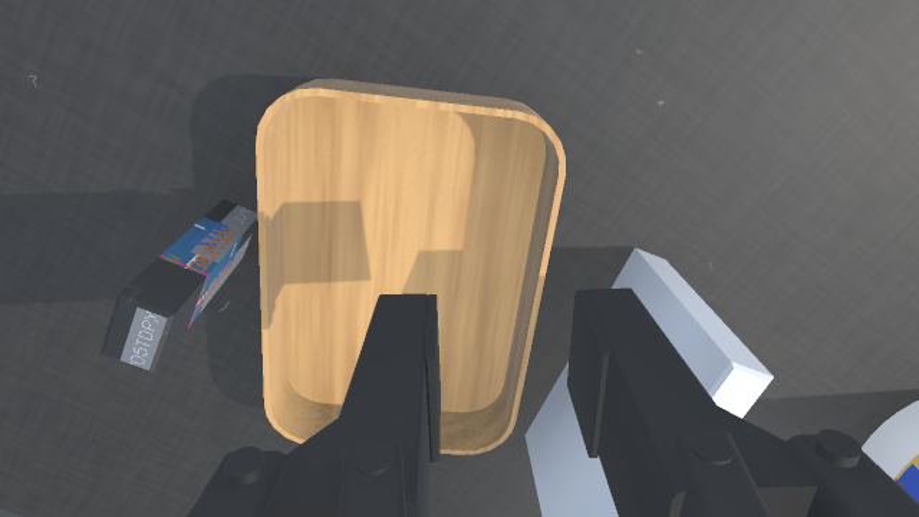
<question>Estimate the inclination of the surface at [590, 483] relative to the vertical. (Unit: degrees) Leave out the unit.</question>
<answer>0</answer>
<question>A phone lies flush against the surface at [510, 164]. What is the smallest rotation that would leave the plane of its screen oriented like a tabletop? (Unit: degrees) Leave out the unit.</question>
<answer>0</answer>
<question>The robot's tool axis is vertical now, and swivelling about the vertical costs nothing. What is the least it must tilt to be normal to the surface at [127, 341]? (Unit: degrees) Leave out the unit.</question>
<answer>0</answer>
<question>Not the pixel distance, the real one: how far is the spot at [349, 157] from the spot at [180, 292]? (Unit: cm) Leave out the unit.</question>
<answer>6</answer>
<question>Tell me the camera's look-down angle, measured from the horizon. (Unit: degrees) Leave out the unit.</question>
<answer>66</answer>
